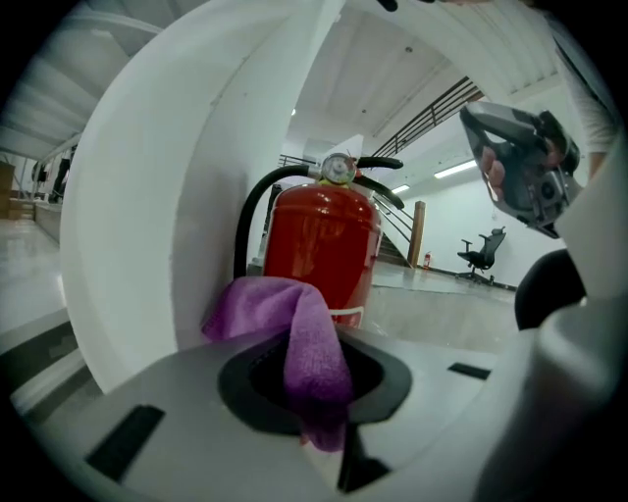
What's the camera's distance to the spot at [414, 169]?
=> Approximately 2.861 m.
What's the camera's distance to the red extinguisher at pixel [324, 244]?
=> Approximately 0.118 m.
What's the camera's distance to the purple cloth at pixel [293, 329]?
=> Approximately 0.083 m.
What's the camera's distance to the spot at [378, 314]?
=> Approximately 0.269 m.
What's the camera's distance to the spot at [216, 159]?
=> Approximately 0.082 m.
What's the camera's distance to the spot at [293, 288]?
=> Approximately 0.106 m.
